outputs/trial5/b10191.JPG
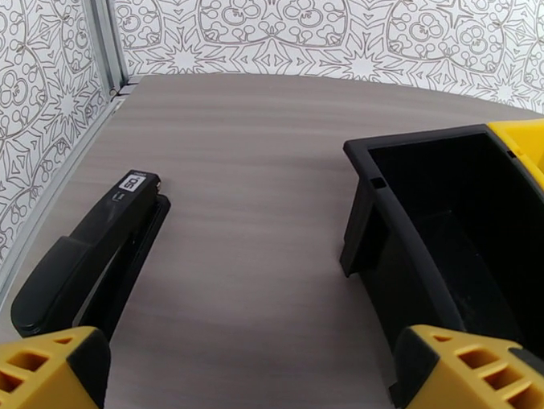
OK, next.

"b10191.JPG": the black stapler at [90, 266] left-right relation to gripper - Left.
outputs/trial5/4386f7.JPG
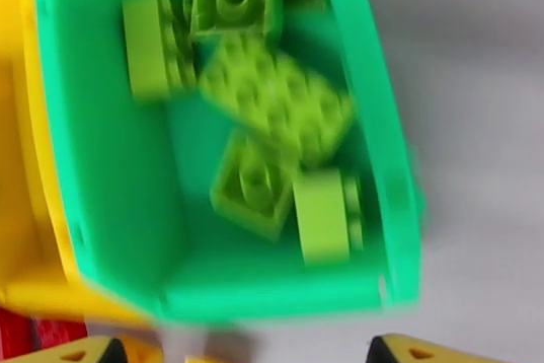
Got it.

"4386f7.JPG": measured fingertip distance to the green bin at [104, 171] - 102 mm.
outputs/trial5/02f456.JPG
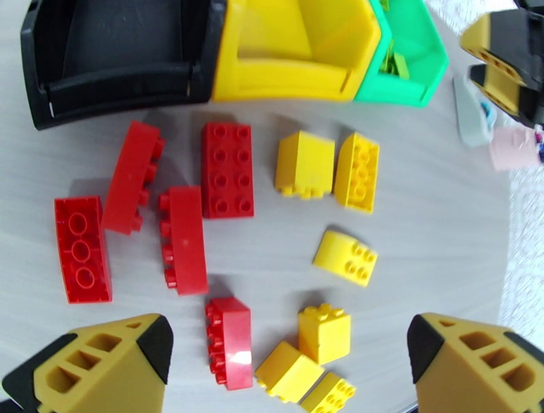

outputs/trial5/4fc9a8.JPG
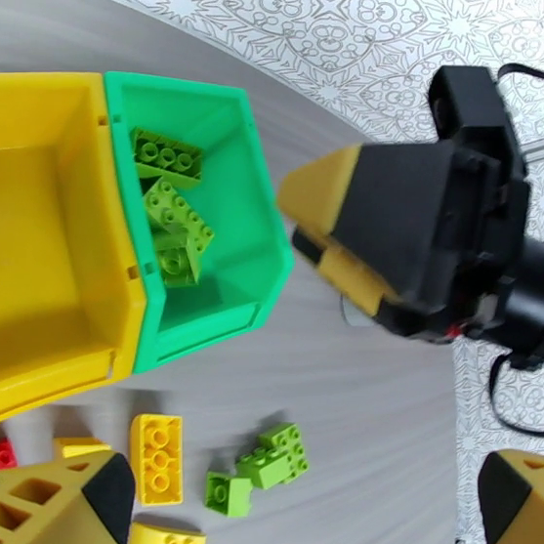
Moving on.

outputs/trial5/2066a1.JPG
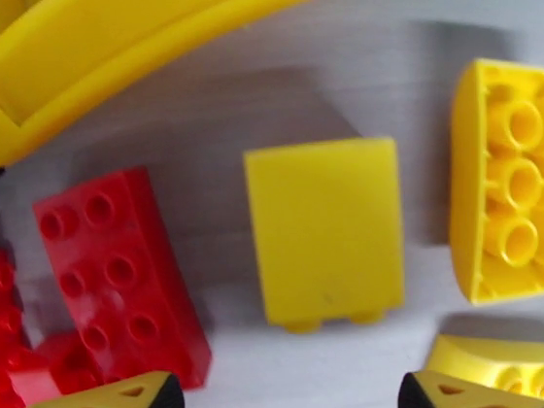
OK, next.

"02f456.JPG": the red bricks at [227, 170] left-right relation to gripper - Left.
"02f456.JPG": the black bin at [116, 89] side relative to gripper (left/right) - Left.
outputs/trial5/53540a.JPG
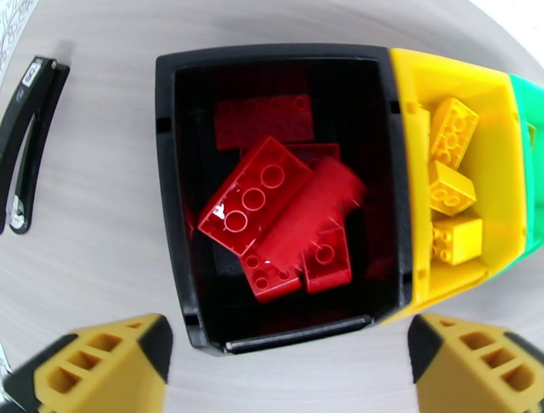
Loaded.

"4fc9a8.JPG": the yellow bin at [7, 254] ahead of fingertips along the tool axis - 139 mm.
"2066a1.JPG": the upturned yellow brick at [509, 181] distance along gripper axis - 30 mm.
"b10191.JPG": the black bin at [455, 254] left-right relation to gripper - Right.
